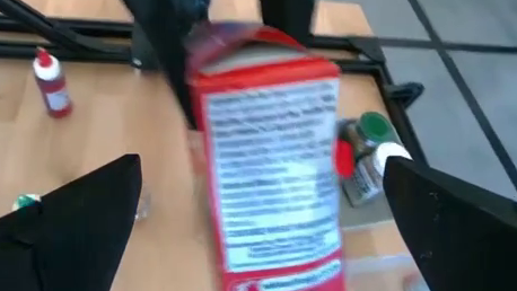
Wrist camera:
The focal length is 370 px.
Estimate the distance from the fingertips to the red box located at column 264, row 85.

Around 28 mm, I'd say.

